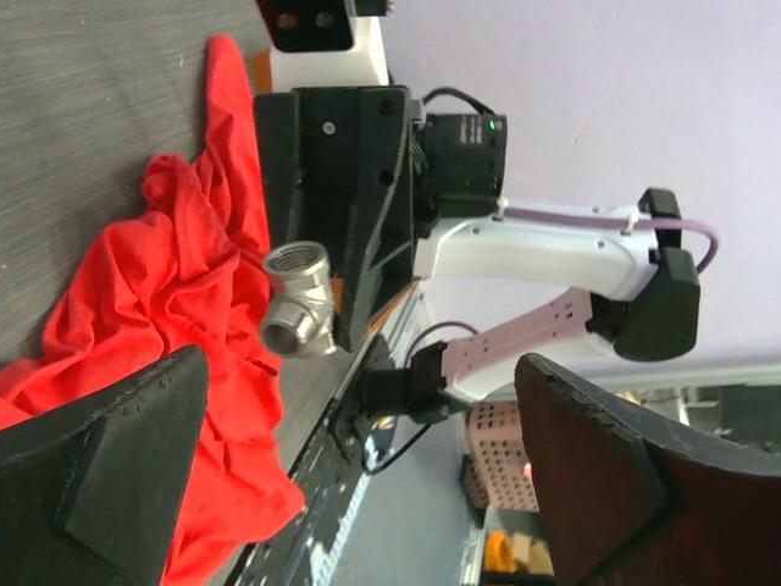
Give the true size of the grey fitting at (300, 310) along its longest axis. Round it. Reply in plain English. About 5 cm, I think.
Before the grasp: does the grey fitting at (300, 310) fit within a 1 cm grip aperture? no
